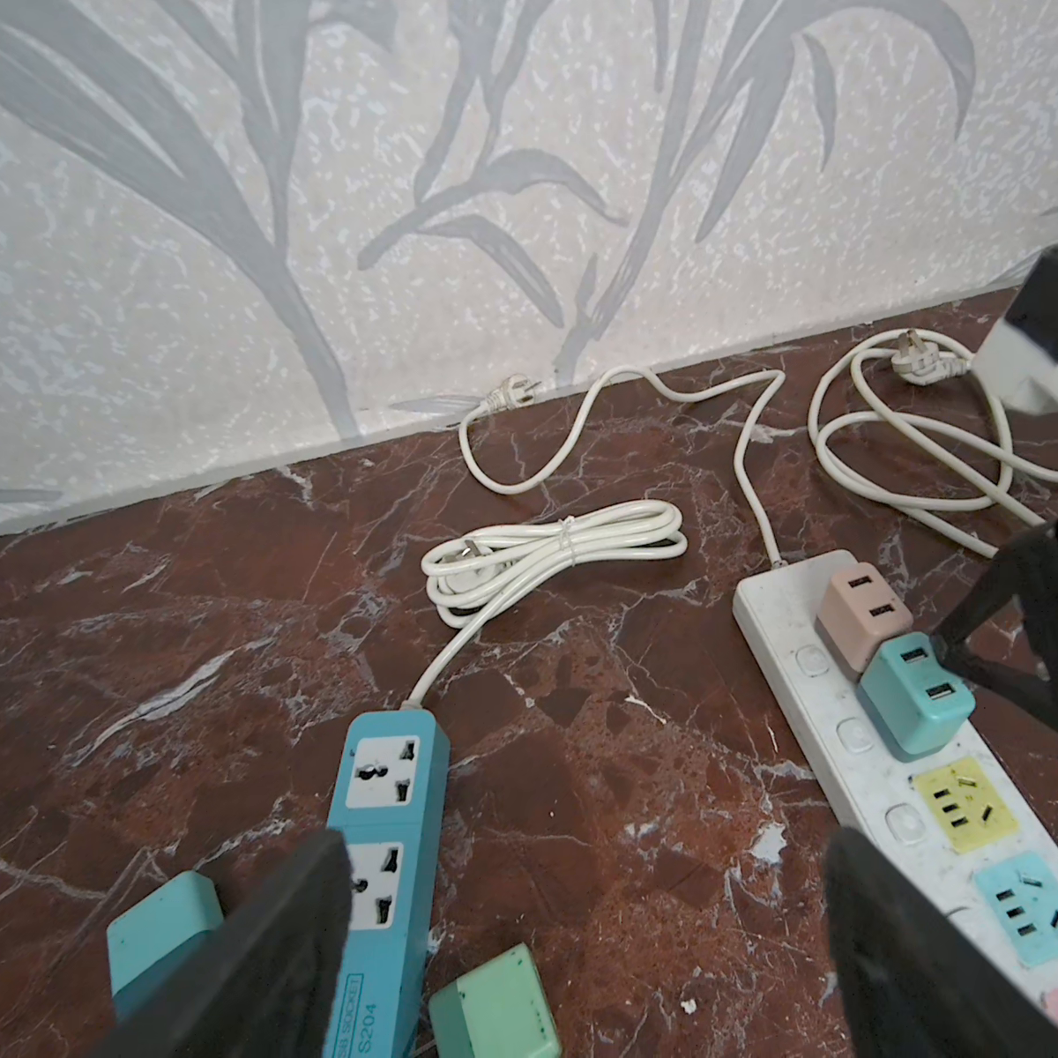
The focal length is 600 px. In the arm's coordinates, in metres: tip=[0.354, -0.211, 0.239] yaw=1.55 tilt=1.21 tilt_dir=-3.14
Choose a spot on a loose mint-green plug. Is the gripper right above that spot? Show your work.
Loose mint-green plug: pixel (494, 1003)
Going straight down, the gripper lands at: (610, 1023)
Error right in the image ≈ -0.049 m
Error up in the image ≈ 0.005 m
Image right, in the arm's axes = (cos(yaw), sin(yaw)) = (cos(1.55), sin(1.55)) = (0.021, 1.000)
Image up, in the arm's axes = (-sin(yaw), cos(yaw)) = (-1.000, 0.021)
Move = error right × image right + error up × image up = -0.049 × (0.021, 1.000) + 0.005 × (-1.000, 0.021) = (-0.006, -0.049) m
New position = tip + move = (0.354, -0.211) + (-0.006, -0.049) = (0.348, -0.260) m
Length of the move = √((-0.006)² + (-0.049)²) = 0.049 m
Lined up (within 0.02 m)? 0.049 ≥ 0.02, so no
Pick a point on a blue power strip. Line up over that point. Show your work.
Blue power strip: pixel (385, 825)
Going straight down, the gripper lands at: (610, 1023)
Error right in the image ≈ -0.109 m
Error up in the image ≈ 0.072 m
Image right, in the arm's axes = (cos(yaw), sin(yaw)) = (cos(1.55), sin(1.55)) = (0.021, 1.000)
Image up, in the arm's axes = (-sin(yaw), cos(yaw)) = (-1.000, 0.021)
Move = error right × image right + error up × image up = -0.109 × (0.021, 1.000) + 0.072 × (-1.000, 0.021) = (-0.074, -0.107) m
New position = tip + move = (0.354, -0.211) + (-0.074, -0.107) = (0.280, -0.318) m
Length of the move = √((-0.074)² + (-0.107)²) = 0.130 m
Lined up to begin with (within 0.02 m)? 0.130 ≥ 0.02, so no
